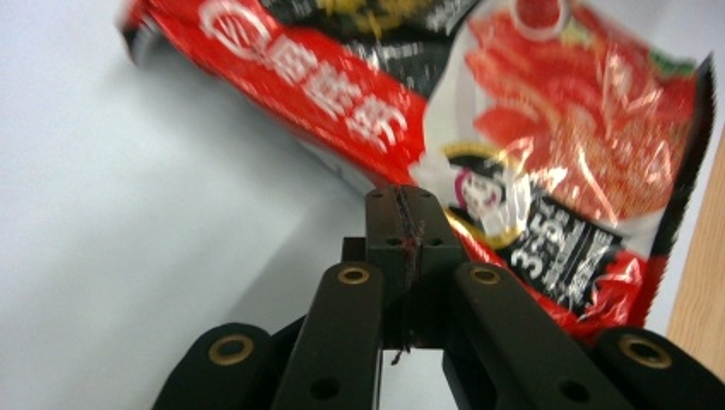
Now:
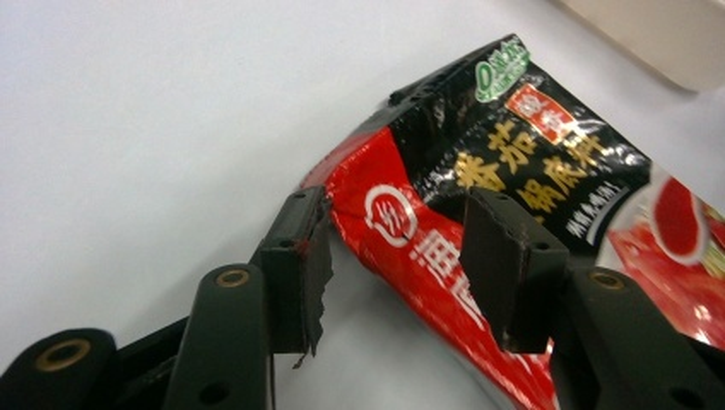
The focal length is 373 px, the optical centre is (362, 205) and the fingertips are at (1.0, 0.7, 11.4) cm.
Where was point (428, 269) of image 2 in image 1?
[278, 71]
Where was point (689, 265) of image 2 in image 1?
[546, 40]
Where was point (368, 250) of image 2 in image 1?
[204, 53]
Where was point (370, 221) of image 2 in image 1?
[207, 29]
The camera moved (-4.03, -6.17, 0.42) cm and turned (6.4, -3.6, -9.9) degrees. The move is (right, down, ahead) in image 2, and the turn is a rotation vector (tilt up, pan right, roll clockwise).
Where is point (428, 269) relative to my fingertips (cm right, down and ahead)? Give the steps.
Same point in image 1: (278, 71)
Lens distortion: small
Without the rotation = (278, 71) rotated by (-6.4, 3.6, 9.9) degrees = (324, 108)
Shift in y = 108 - 269 = -161 px
Pixels from centre = 108 - 205 = -97 px
Depth = (focal length * move down - pixels from centre * move ahead) / shift = (373 * (-6.17) - (-97) * 0.42) / (-161) = (-2301.41 - (-40.74)) / (-161) = -2260.67 / (-161) = 14.0 cm
Right of the camera = (x - centre x) * depth / focal length = (428 - 362) * 14.0 / 373 = 2.5 cm
Down from the camera = (y - centre y) * depth / focal length = (269 - 205) * 14.0 / 373 = 2.4 cm
From the fingertips = (right, down, depth) - fingertips = (2.5, 2.4, 14.0) - (1.0, 0.7, 11.4) = (1.5, 1.7, 2.6) cm
Would closing now pinch that exact spot? no
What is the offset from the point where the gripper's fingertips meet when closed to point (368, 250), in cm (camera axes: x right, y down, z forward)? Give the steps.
Same point in image 1: (204, 53)
Lens distortion: small
Without the rotation = (204, 53) rotated by (-6.4, 3.6, 9.9) degrees = (260, 81)
Shift in y = 81 - 250 = -169 px
Pixels from centre = 81 - 205 = -124 px
Depth = (focal length * move down - pixels from centre * move ahead) / shift = (373 * (-6.17) - (-124) * 0.42) / (-169) = (-2301.41 - (-52.08)) / (-169) = -2249.33 / (-169) = 13.3 cm
Right of the camera = (x - centre x) * depth / focal length = (368 - 362) * 13.3 / 373 = 0.2 cm
Down from the camera = (y - centre y) * depth / focal length = (250 - 205) * 13.3 / 373 = 1.6 cm
From the fingertips = (right, down, depth) - fingertips = (0.2, 1.6, 13.3) - (1.0, 0.7, 11.4) = (-0.8, 0.9, 1.9) cm
Would closing now pinch that exact spot? no
